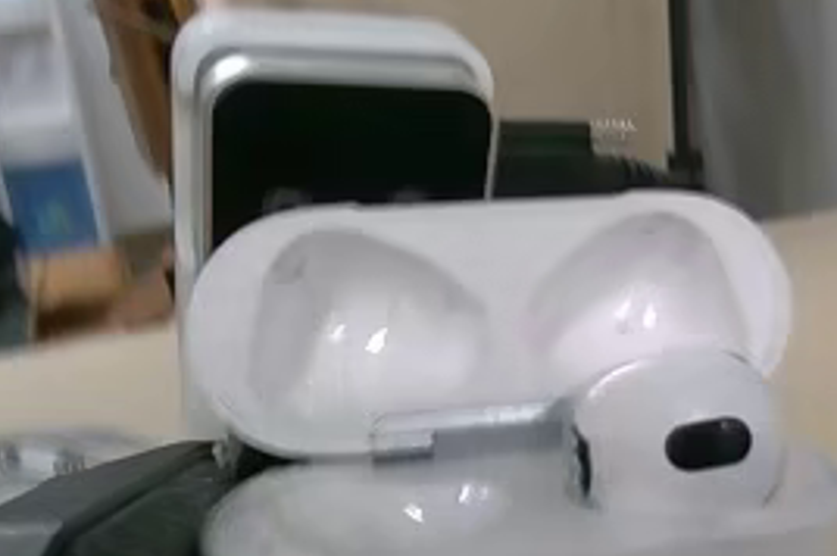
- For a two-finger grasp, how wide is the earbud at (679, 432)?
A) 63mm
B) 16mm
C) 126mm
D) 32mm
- B
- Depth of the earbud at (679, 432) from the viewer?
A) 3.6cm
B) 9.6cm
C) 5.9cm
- B
